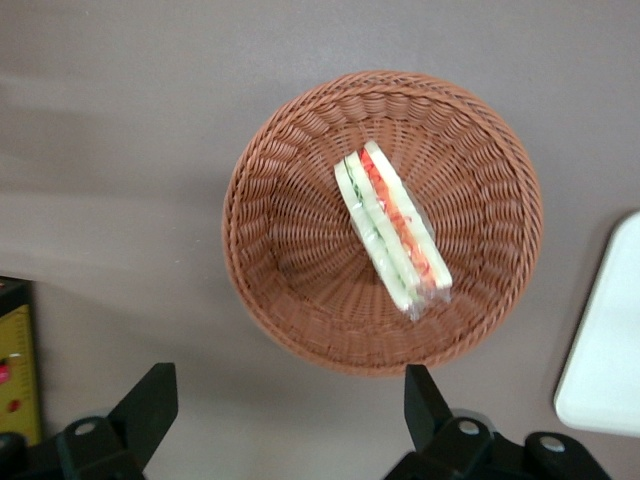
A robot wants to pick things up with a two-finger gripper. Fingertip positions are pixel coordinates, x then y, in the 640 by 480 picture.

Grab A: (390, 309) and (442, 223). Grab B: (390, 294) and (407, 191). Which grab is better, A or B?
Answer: A

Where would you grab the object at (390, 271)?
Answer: [[356, 276], [443, 211]]

